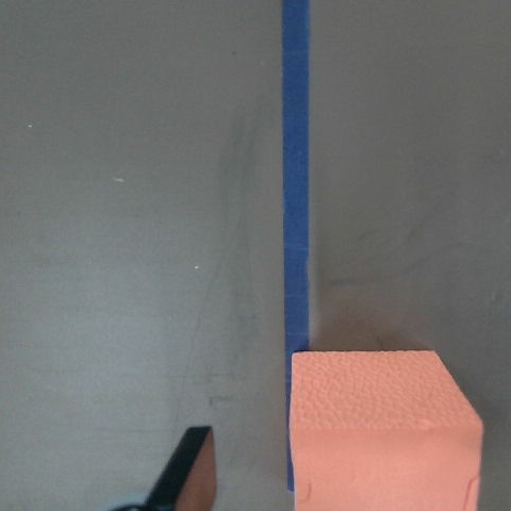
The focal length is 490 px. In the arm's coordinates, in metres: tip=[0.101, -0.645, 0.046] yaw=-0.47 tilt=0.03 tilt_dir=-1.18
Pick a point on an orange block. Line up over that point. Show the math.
Orange block: at (384, 430)
Going straight down, the gripper lands at: (361, 434)
Offset right in the picture ≈ 0.006 m
Offset up in the picture ≈ 0.005 m
Picture right, in the arm's axes = (cos(yaw), sin(yaw)) = (cos(-0.47), sin(-0.47)) = (0.892, -0.453)
Picture up, in the arm's axes = (-sin(yaw), cos(yaw)) = (0.453, 0.892)
Move = offset right · picture right + offset up · picture up = 0.006 · (0.892, -0.453) + 0.005 · (0.453, 0.892) = (0.008, 0.002) m
Target = tip + move = (0.101, -0.645) + (0.008, 0.002) = (0.109, -0.643) m
Distance to move = √(0.008² + 0.002²) = 0.008 m
Lined up before the move (within 0.02 m)? 0.008 < 0.02, so yes
